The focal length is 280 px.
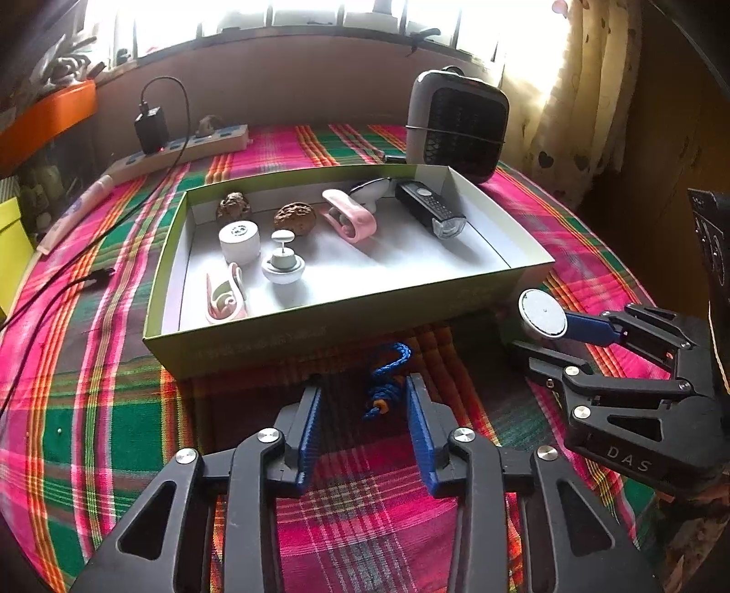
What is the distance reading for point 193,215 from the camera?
7.48 inches

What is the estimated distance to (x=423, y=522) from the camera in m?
0.090

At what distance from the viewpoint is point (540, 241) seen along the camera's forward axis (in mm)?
242

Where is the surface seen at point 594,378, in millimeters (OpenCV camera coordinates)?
(99, 30, 89)

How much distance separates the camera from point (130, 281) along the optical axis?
0.156m

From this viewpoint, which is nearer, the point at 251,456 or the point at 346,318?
the point at 251,456

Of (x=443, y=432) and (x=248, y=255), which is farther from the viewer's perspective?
(x=248, y=255)

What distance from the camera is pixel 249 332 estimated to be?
10.9 centimetres

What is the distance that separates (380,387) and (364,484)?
4.4 cm

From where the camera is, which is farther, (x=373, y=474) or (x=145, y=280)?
(x=145, y=280)

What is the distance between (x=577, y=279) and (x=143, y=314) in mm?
352

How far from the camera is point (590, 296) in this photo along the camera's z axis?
199 millimetres

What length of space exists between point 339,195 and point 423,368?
0.439 ft

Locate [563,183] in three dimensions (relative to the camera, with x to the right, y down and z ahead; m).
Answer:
(0.587, -0.375, 0.618)

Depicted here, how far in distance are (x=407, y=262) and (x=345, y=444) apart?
126 millimetres

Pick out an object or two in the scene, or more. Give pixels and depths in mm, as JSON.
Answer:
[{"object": "white-green knob", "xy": [283, 267], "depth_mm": 153}, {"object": "white cylinder", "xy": [239, 242], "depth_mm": 160}, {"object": "pink clip", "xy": [349, 215], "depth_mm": 183}, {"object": "grey fan heater", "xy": [456, 123], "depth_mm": 240}, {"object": "grey lid", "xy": [542, 315], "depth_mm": 131}, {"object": "power strip", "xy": [216, 142], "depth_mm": 305}]

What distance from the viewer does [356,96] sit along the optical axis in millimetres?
453

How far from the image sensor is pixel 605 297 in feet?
0.661
